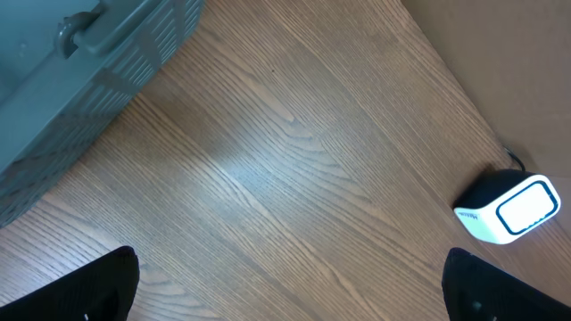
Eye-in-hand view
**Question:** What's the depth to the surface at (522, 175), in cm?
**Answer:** 45.9

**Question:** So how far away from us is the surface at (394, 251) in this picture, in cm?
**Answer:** 49.2

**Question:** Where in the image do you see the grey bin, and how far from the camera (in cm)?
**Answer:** (80, 80), 11.6 centimeters

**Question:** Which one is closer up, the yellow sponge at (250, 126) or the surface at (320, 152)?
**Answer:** Can't see any yellow sponge.

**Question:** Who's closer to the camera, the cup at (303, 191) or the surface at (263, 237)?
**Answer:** No cup visible.

